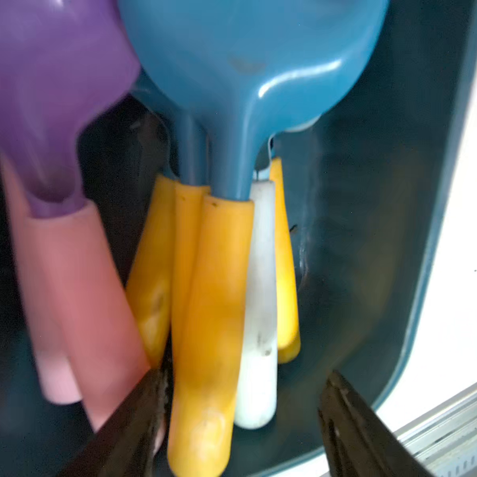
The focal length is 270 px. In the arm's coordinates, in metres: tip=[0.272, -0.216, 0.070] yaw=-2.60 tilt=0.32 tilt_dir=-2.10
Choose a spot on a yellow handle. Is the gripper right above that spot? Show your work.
Yellow handle: pixel (212, 340)
Going straight down, the gripper lands at: (240, 385)
Offset right in the image ≈ -0.011 m
Offset up in the image ≈ 0.023 m
Image right, in the arm's axes = (cos(yaw), sin(yaw)) = (cos(-2.60), sin(-2.60)) = (-0.857, -0.516)
Image up, in the arm's axes = (-sin(yaw), cos(yaw)) = (0.516, -0.857)
Move = offset right × image right + offset up × image up = -0.011 × (-0.857, -0.516) + 0.023 × (0.516, -0.857) = (0.021, -0.014) m
Goal = tip + move = (0.272, -0.216) + (0.021, -0.014) = (0.293, -0.230) m
Distance to move = √(0.021² + (-0.014)²) = 0.025 m
Lined up (within 0.02 m)? 0.025 ≥ 0.02, so no
